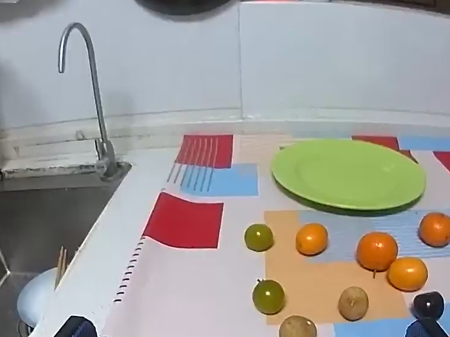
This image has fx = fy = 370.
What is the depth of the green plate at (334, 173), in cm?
52.5
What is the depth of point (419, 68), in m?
0.580
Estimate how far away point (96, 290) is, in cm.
33.6
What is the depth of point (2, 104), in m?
0.613
